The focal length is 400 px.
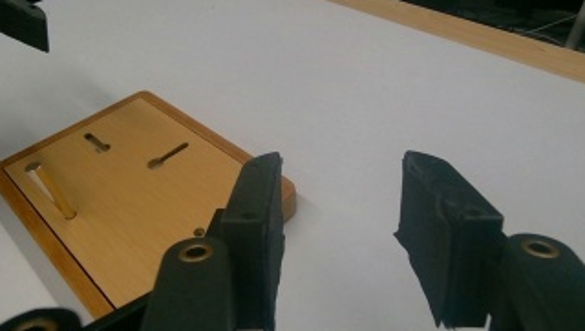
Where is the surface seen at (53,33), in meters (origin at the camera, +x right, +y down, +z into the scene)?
(-0.268, -0.149, 0.451)

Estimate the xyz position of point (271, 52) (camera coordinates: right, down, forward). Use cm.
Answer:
(-2.1, -11.2, 39.2)

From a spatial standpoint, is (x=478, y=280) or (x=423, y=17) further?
(x=423, y=17)

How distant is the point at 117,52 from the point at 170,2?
0.12 meters

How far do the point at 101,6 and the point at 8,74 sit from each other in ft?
0.52

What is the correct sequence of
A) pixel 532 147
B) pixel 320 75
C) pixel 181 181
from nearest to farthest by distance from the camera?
pixel 181 181 < pixel 532 147 < pixel 320 75

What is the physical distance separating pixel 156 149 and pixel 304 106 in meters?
0.12

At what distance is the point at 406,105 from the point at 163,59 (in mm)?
240

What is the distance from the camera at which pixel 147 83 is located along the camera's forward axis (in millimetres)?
367

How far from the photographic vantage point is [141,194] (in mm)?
240

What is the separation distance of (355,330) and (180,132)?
0.17 meters

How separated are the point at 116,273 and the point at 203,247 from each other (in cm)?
15.8

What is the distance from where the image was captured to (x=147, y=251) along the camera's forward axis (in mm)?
211

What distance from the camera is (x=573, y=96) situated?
309 mm

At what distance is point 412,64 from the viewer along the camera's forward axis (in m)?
0.36

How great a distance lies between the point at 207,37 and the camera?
1.391 ft

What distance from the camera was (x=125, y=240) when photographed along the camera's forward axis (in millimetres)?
218

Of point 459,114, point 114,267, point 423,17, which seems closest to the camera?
point 114,267

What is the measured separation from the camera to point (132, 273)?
0.665 feet

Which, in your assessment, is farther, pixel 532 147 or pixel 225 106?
pixel 225 106

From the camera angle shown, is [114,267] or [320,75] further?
[320,75]

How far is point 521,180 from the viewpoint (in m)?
0.25

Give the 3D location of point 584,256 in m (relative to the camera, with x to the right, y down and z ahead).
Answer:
(0.159, 0.050, 0.211)
